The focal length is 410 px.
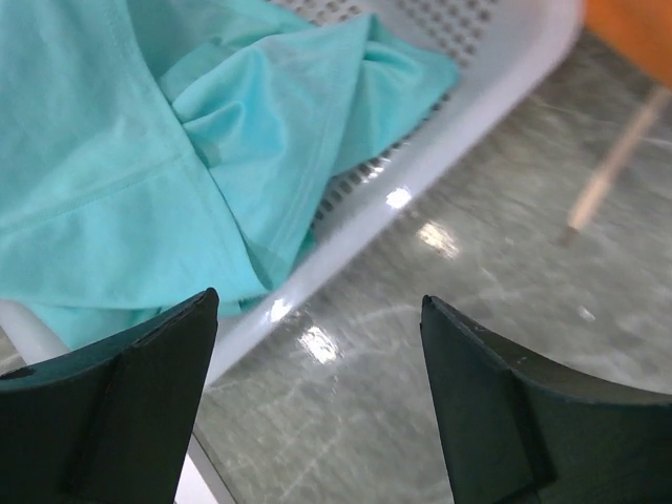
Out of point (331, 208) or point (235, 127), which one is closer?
point (235, 127)

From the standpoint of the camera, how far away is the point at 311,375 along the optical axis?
31.3 cm

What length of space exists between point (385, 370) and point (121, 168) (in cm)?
22.0

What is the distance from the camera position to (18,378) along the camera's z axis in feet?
0.236

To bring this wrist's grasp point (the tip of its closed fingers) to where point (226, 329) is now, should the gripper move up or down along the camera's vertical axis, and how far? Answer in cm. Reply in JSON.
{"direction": "down", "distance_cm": 2.7}

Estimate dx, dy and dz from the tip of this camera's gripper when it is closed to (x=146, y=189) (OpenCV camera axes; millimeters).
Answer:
(-104, -56, 90)

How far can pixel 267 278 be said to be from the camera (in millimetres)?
239

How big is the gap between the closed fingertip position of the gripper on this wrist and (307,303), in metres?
0.167

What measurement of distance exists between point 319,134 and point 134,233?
0.123 metres

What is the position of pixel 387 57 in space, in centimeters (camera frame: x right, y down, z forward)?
(3.4, -12.6, 26.1)

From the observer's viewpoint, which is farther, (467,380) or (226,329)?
(226,329)

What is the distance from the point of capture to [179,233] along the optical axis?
0.781 ft

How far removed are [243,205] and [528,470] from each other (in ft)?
0.676

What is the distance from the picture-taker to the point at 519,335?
282mm

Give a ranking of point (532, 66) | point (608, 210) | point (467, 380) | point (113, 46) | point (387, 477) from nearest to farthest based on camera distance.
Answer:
point (467, 380)
point (532, 66)
point (113, 46)
point (608, 210)
point (387, 477)

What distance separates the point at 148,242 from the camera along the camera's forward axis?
23.5 cm

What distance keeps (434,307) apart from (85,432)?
10.0 centimetres

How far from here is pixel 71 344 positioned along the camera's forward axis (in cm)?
23.3

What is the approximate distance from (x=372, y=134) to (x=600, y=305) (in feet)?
0.624

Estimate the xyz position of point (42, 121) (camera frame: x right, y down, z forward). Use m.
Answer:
(-0.163, -0.075, 0.227)

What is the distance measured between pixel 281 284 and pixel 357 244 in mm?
50

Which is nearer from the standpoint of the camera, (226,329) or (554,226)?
(226,329)

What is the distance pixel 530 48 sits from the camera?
0.714ft

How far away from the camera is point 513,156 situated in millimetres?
286

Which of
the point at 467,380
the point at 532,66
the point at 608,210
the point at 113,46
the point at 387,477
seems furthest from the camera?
the point at 387,477

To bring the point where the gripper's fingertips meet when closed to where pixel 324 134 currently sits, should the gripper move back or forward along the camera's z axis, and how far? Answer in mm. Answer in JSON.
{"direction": "forward", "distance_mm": 103}

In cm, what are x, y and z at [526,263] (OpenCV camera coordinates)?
(13.3, 0.6, 28.3)
